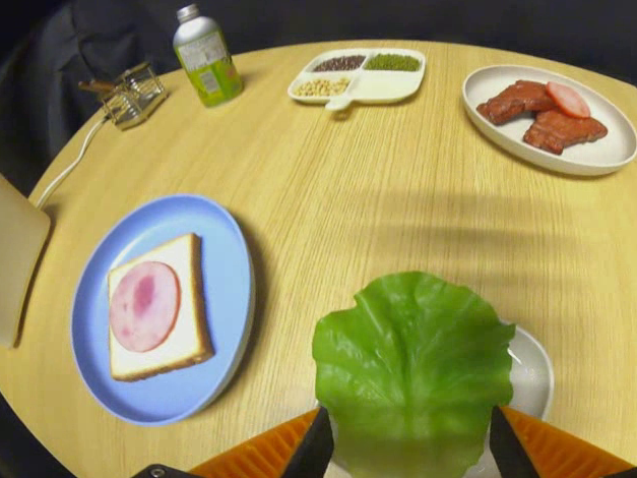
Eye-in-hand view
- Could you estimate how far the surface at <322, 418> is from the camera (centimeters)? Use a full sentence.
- The camera is separated from the surface at <322, 418> by 13.3 cm.
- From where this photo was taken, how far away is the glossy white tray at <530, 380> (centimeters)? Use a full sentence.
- The estimated depth of the glossy white tray at <530, 380> from the camera is 15.6 cm.
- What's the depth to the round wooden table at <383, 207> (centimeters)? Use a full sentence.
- The picture puts the round wooden table at <383, 207> at a depth of 26.0 cm.
